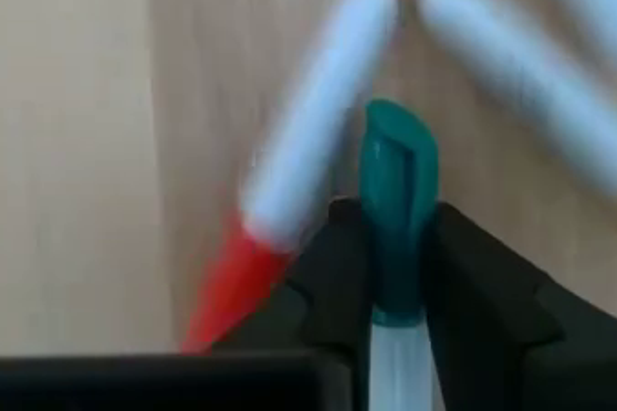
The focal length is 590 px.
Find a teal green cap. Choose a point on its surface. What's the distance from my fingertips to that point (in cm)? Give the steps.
Where the fingertips would meet: at (388, 224), depth ≈ 11.0 cm
Teal green cap: at (398, 150), depth ≈ 9.6 cm
Forward = object depth - fingertip depth = 9.6 - 11.0 = -1.4 cm
Right of the fingertips ≈ 0.1 cm
Down from the fingertips ≈ -1.4 cm
Total distance = √(forward² + right² + down²) = √((-1.4)² + 0.1² + (-1.4)²) = 2.0 cm
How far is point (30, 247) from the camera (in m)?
0.112
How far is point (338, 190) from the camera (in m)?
0.111
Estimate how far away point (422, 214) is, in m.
0.094
